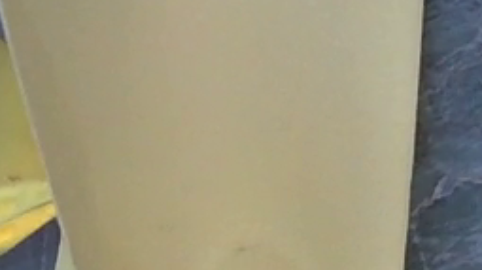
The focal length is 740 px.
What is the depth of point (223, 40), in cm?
13.9
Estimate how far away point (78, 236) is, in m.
0.117
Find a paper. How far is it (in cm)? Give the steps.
Position in the image: (218, 53)
Edge pixels: (48, 167), (411, 167)
Size in pixels = 411 - 48 = 363 px
Real size ≈ 6.3 cm
Distance = focal length · real size / size in pixels = 740 · 6.3 / 363 = 12.8 cm
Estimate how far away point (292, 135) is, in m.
0.132
